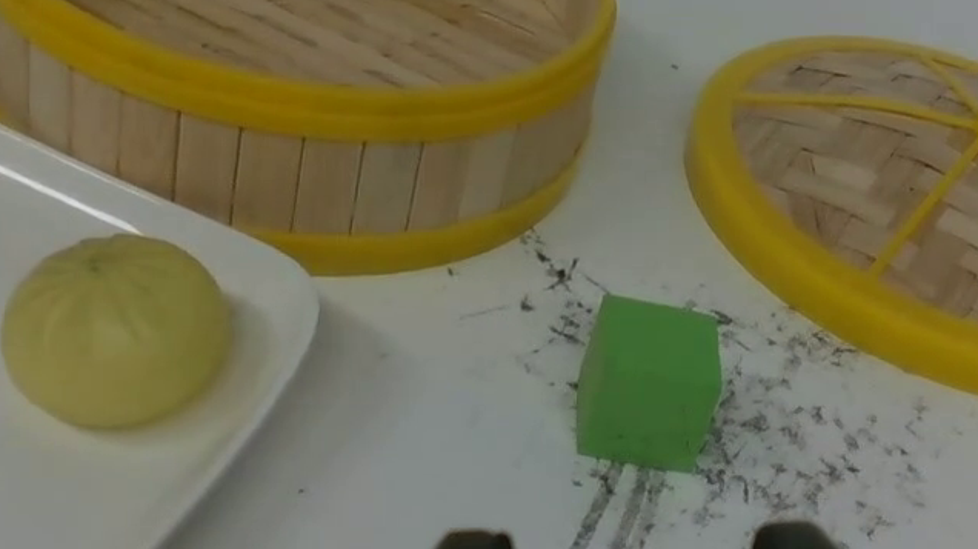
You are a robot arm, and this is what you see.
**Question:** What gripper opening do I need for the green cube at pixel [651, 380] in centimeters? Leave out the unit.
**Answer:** 4.2

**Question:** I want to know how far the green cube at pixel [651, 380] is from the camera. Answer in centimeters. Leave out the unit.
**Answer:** 38.9

